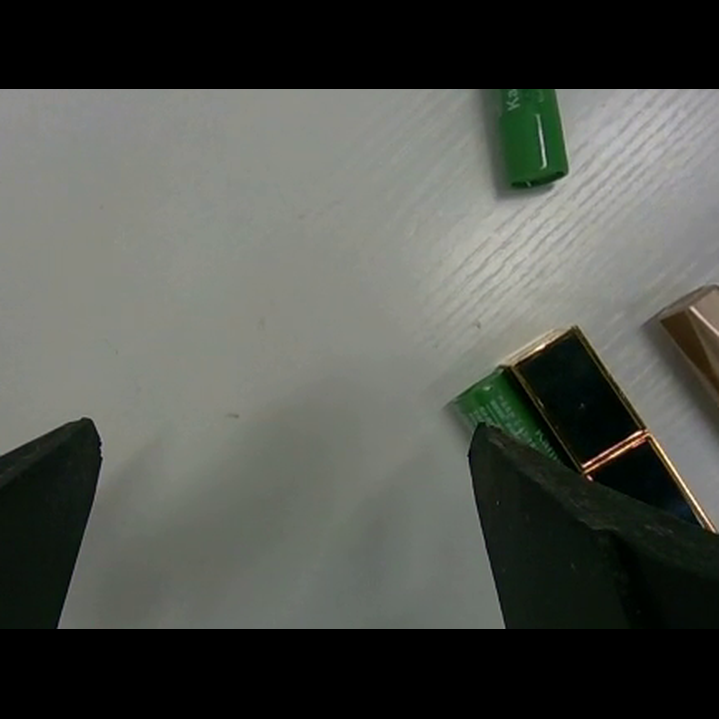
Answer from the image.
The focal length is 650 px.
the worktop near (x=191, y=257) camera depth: 223 mm.
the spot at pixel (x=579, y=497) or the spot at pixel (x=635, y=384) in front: The spot at pixel (x=579, y=497).
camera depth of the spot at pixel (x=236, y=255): 222 mm.
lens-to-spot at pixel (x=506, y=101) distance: 201 mm.
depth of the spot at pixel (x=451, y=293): 216 mm.
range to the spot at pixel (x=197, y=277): 223 mm.
